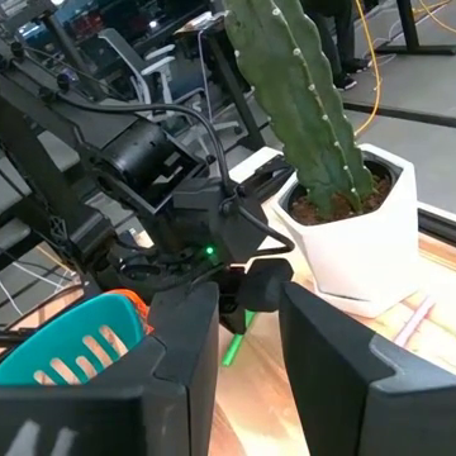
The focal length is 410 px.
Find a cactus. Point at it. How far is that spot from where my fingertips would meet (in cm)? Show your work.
Where the fingertips would meet: pixel (254, 297), depth: about 10.9 cm
Cactus: pixel (284, 63), depth: about 32.1 cm
Forward = object depth - fingertip depth = 32.1 - 10.9 = 21.2 cm
Right of the fingertips: about 4.4 cm
Down from the fingertips: about -14.7 cm
Total distance = sqrt(forward^2 + right^2 + down^2) = sqrt(21.2^2 + 4.4^2 + (-14.7)^2) = 26.2 cm
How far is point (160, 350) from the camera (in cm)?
6.8
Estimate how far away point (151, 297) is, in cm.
49.4
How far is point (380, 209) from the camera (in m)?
0.37
